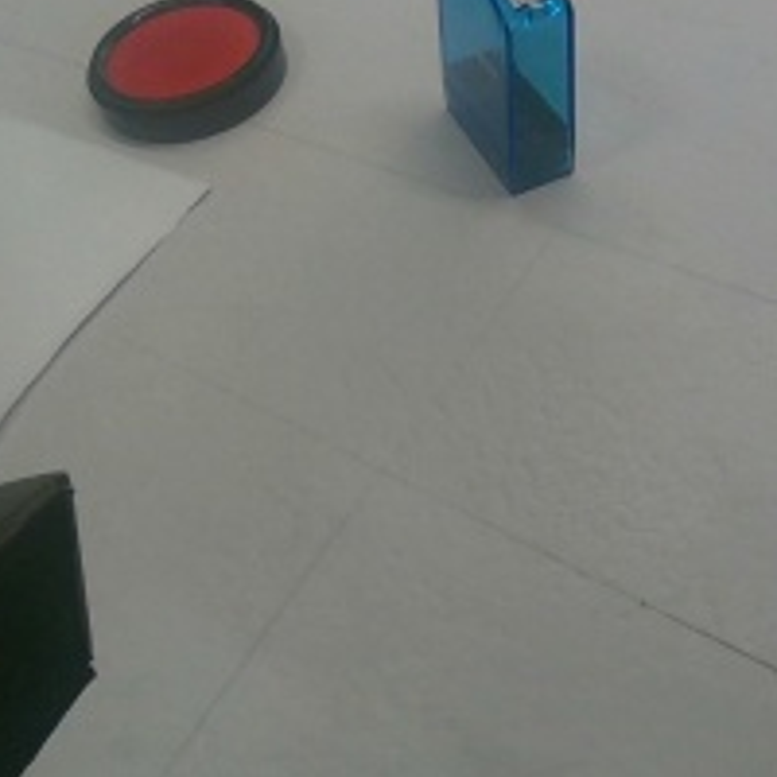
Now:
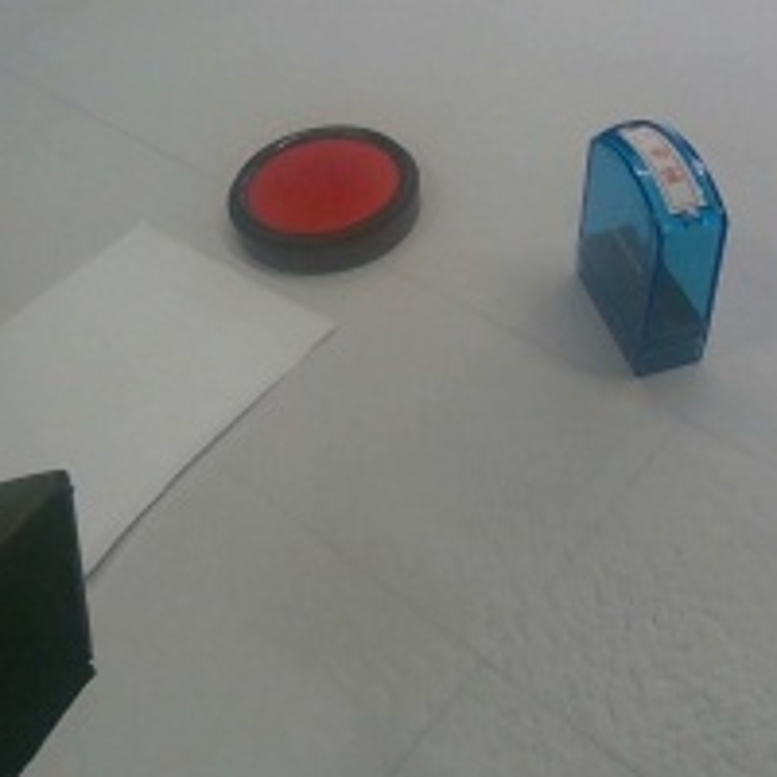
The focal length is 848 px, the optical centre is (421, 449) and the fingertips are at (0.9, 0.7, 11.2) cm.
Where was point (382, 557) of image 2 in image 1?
[274, 392]
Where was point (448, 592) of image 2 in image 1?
[342, 415]
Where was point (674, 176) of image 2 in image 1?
out of view
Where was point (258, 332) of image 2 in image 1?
[130, 202]
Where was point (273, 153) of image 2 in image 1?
[129, 27]
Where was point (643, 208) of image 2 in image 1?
[490, 8]
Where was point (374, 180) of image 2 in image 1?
[235, 40]
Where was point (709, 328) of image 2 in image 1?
[574, 135]
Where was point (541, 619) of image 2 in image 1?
[434, 426]
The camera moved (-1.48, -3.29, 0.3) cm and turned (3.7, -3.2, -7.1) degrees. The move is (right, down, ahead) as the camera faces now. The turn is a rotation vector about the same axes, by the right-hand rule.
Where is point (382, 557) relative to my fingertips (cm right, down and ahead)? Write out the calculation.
In image 1: (274, 392)
Lens distortion: small
Without the rotation = (274, 392) rotated by (-3.7, 3.2, 7.1) degrees = (327, 432)
Disparity in y = 432 - 557 = -125 px
Pixels from centre = 432 - 449 = -17 px
Depth = (focal length · move down - pixels from centre · move ahead) / disparity = (848 · (-3.29) - (-17) · 0.3) / (-125) = (-2789.92 - (-5.1)) / (-125) = -2784.82 / (-125) = 22.3 cm
Right of the camera = (x - centre x) · depth / focal length = (382 - 421) · 22.3 / 848 = -1.0 cm
Down from the camera = (y - centre y) · depth / focal length = (557 - 449) · 22.3 / 848 = 2.8 cm
From the fingertips = (right, down, depth) - fingertips = (-1.0, 2.8, 22.3) - (0.9, 0.7, 11.2) = (-1.9, 2.1, 11.1) cm
If I closed now, would that point be between the fingertips? no
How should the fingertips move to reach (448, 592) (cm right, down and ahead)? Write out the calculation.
In image 1: (342, 415)
Lens distortion: small
Without the rotation = (342, 415) rotated by (-3.7, 3.2, 7.1) degrees = (391, 463)
Disparity in y = 463 - 592 = -129 px
Pixels from centre = 463 - 449 = 14 px
Depth = (focal length · move down - pixels from centre · move ahead) / disparity = (848 · (-3.29) - 14 · 0.3) / (-129) = (-2789.92 - 4.2) / (-129) = -2794.12 / (-129) = 21.7 cm
Right of the camera = (x - centre x) · depth / focal length = (448 - 421) · 21.7 / 848 = 0.7 cm
Down from the camera = (y - centre y) · depth / focal length = (592 - 449) · 21.7 / 848 = 3.7 cm
From the fingertips = (right, down, depth) - fingertips = (0.7, 3.7, 21.7) - (0.9, 0.7, 11.2) = (-0.2, 3.0, 10.5) cm
If I closed now, would that point be between the fingertips? no
